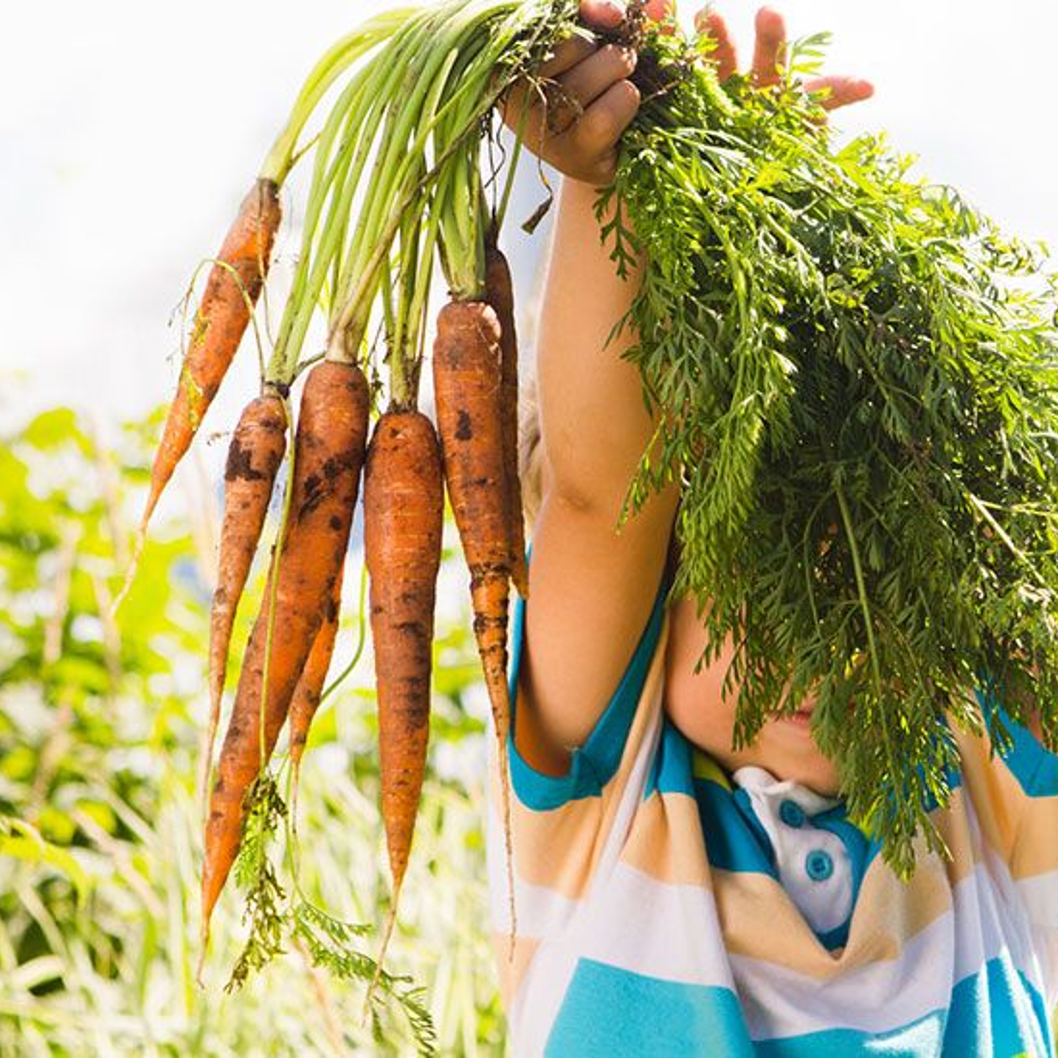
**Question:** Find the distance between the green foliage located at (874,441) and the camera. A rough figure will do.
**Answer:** 853 mm.

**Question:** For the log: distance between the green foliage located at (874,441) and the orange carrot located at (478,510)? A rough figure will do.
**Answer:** I get 131 mm.

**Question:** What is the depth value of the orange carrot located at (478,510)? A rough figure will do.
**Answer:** About 874 mm from the camera.

